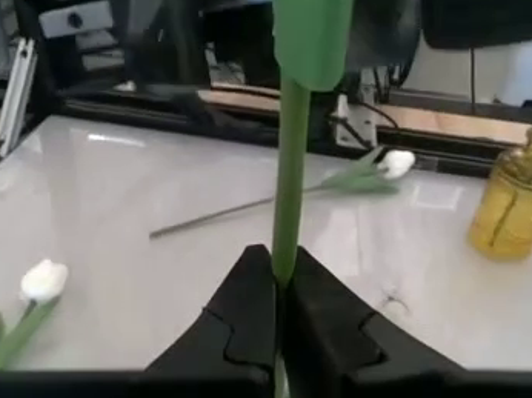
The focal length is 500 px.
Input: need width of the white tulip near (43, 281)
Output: Around 3.4 centimetres, I'd say.
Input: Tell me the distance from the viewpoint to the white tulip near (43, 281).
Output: 41.0 centimetres from the camera.
